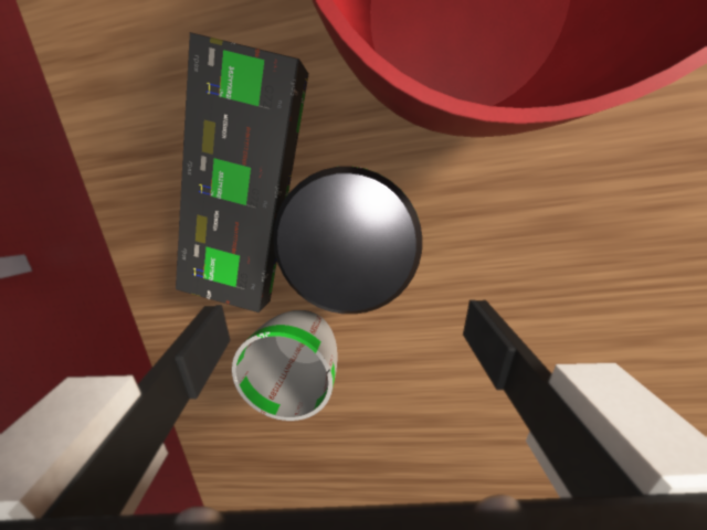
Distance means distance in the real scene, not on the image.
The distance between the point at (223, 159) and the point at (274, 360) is 14.0cm.
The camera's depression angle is 73°.
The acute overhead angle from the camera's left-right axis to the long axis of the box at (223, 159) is 76°.
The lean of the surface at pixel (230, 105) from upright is 90°.
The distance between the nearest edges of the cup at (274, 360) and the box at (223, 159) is 0.8cm.
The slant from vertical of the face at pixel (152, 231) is 90°.
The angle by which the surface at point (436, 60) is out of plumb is 90°.
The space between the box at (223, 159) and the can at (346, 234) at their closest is 0.5cm.
